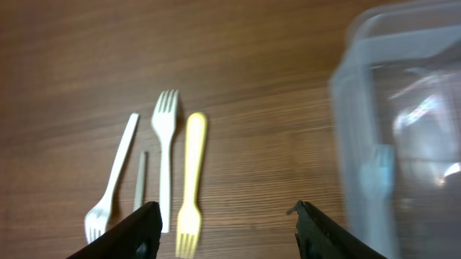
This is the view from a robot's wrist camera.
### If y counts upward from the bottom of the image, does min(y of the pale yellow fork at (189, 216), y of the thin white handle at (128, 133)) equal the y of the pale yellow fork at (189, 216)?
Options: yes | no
yes

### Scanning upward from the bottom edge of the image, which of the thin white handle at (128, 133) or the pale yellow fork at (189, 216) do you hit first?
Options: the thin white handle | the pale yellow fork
the pale yellow fork

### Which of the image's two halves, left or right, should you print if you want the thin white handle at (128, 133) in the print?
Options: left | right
left

